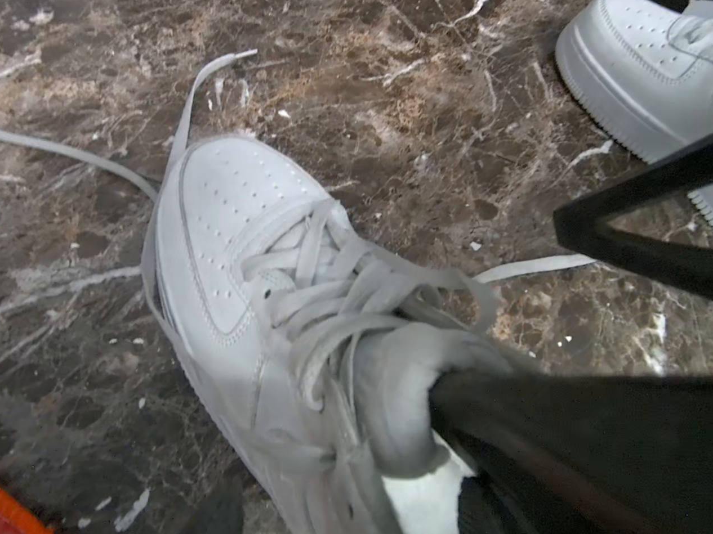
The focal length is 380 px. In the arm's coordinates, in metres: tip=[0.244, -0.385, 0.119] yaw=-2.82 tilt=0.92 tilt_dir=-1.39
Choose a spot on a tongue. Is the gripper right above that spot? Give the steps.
Tongue: at (400, 397)
Spot straight below the gripper: (308, 482)
Offset right in the image ≈ 0.010 m
Offset up in the image ≈ 0.020 m
Image right, in the arm's axes = (cos(yaw), sin(yaw)) = (cos(-2.82), sin(-2.82)) = (-0.949, -0.316)
Image up, in the arm's axes = (-sin(yaw), cos(yaw)) = (0.316, -0.949)
Move = offset right × image right + offset up × image up = 0.010 × (-0.949, -0.316) + 0.020 × (0.316, -0.949) = (-0.003, -0.022) m
Goal = tip + move = (0.244, -0.385) + (-0.003, -0.022) = (0.241, -0.407) m
Distance to move = √((-0.003)² + (-0.022)²) = 0.022 m
Lined up (within 0.02 m)? 0.022 ≥ 0.02, so no
